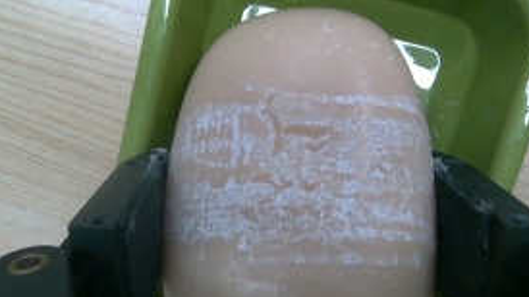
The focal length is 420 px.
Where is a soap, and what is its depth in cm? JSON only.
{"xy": [302, 197], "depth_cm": 6.9}
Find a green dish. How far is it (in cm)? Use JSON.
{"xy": [473, 24], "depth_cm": 10.6}
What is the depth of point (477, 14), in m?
0.102
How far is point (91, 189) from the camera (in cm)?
13.5
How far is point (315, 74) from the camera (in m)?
0.071
